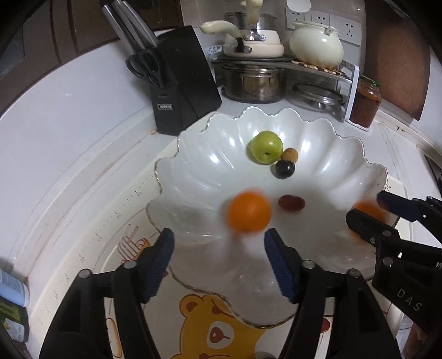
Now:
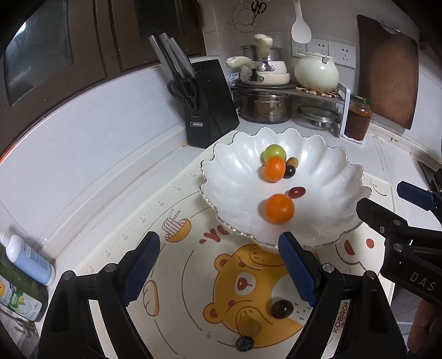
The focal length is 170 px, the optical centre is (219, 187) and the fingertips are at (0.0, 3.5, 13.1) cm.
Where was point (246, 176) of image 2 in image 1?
[225, 176]
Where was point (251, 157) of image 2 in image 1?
[233, 148]
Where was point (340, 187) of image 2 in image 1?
[355, 193]
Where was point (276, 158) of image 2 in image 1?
[269, 151]
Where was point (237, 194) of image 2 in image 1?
[211, 204]
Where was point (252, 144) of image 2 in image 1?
[234, 130]
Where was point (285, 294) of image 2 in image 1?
[271, 348]
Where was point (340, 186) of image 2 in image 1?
[355, 192]
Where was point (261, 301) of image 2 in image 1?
[241, 357]
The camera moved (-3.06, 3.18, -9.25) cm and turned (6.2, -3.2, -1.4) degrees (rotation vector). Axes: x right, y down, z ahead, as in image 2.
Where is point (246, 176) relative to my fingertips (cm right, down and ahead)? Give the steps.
Same point in image 1: (225, 176)
Lens distortion: small
With the camera's turn undone = (225, 176) rotated by (-6.2, 3.2, 1.4) degrees = (235, 195)
Parallax in y = 195 - 176 = 19 px
Pixels from centre = 195 - 187 = 8 px
Depth = (focal length * move down - pixels from centre * move ahead) / parallax = (170 * 3.18 - 8 * (-9.25)) / 19 = (540.6 - (-74)) / 19 = 614.6 / 19 = 32.3 cm
Right of the camera ~ 5.3 cm
Down from the camera ~ -2.1 cm
From the fingertips = (right, down, depth) - fingertips = (5.3, -2.1, 32.3) - (0.0, 3.5, 13.1) = (5.3, -5.6, 19.2) cm
Between the fingers? no
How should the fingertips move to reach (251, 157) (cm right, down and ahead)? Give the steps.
Same point in image 1: (233, 148)
Lens distortion: small
With the camera's turn undone = (233, 148) rotated by (-6.2, 3.2, 1.4) degrees = (243, 167)
Parallax in y = 167 - 157 = 10 px
Pixels from centre = 167 - 187 = -20 px
Depth = (focal length * move down - pixels from centre * move ahead) / parallax = (170 * 3.18 - (-20) * (-9.25)) / 10 = (540.6 - 185) / 10 = 355.6 / 10 = 35.6 cm
Right of the camera ~ 6.9 cm
Down from the camera ~ -6.5 cm
From the fingertips = (right, down, depth) - fingertips = (6.9, -6.5, 35.6) - (0.0, 3.5, 13.1) = (6.9, -10.0, 22.5) cm
Between the fingers? no
